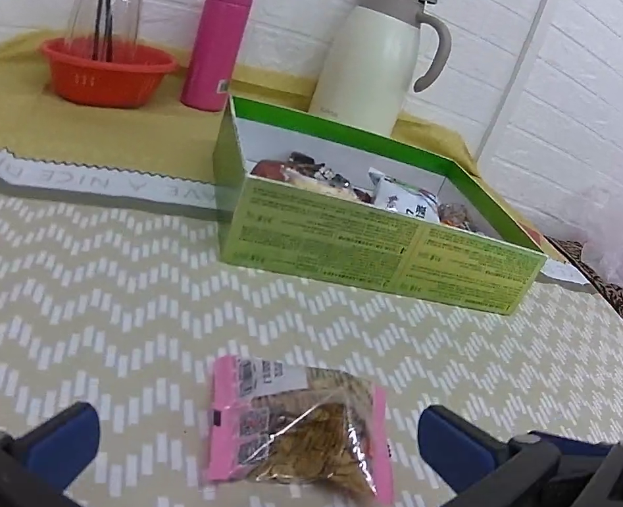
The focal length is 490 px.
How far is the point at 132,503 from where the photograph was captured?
0.174 m

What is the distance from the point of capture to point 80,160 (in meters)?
0.405

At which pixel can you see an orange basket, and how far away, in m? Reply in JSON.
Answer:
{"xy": [110, 72], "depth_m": 0.503}

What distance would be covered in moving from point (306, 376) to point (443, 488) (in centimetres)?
10.2

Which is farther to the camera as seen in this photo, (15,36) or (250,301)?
(15,36)

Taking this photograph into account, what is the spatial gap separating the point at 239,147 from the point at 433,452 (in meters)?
0.280

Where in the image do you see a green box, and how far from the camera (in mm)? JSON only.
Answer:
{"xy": [379, 240], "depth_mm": 359}

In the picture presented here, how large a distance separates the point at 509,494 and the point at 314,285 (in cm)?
29.4

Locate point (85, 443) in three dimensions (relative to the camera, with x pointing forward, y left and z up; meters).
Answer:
(0.114, 0.060, -0.051)

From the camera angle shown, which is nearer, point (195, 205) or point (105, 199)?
point (105, 199)

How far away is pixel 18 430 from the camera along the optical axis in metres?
0.178

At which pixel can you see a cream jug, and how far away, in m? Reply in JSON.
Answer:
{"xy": [383, 56], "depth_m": 0.653}

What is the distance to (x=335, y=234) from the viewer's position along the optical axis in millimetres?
349

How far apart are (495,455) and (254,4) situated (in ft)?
2.374

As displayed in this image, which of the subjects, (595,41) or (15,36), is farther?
(595,41)

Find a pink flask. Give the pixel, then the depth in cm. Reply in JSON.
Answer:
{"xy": [216, 43], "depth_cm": 61.0}

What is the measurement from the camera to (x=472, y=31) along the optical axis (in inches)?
30.73

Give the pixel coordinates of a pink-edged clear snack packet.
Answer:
(299, 429)

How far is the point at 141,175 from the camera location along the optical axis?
16.50 inches

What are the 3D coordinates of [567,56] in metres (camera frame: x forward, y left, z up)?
(0.846, -0.528, 0.404)

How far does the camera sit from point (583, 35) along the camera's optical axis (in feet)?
2.713

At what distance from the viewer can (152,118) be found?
1.808 feet
